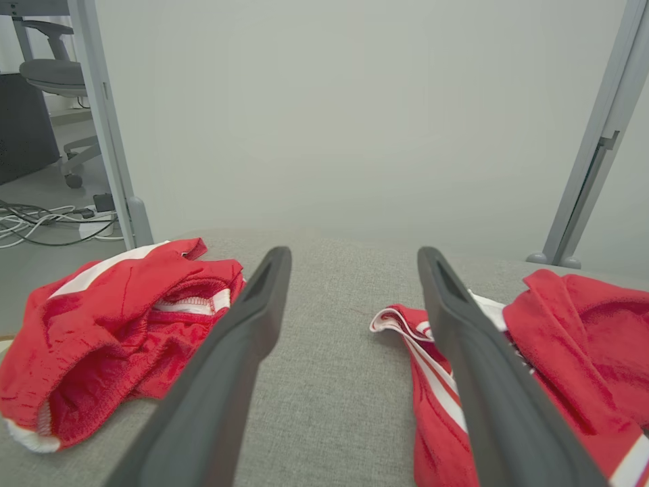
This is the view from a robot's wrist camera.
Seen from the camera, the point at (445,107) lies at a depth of 580 millimetres.
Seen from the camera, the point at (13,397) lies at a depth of 188 millimetres.
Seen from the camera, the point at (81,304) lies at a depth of 251 millimetres.
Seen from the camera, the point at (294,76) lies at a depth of 632 millimetres.
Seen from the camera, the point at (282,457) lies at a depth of 196 millimetres.
